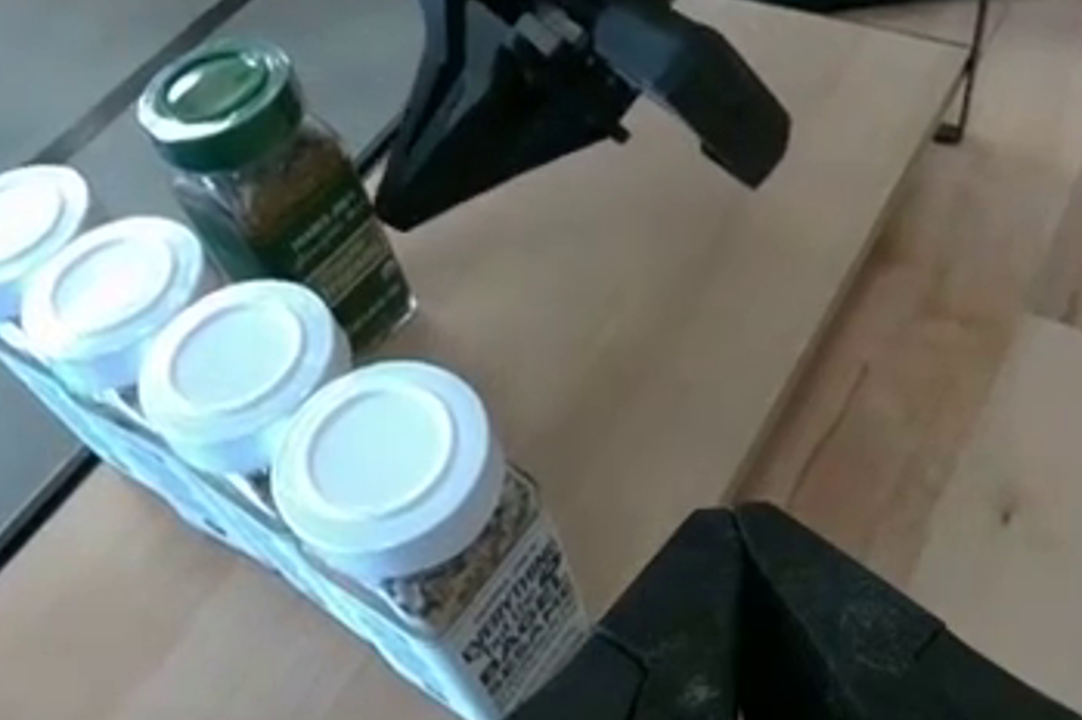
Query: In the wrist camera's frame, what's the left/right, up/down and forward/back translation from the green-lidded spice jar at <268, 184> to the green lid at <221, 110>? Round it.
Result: left: 1 cm, up: 2 cm and back: 2 cm
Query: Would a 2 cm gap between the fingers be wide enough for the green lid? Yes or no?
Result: no
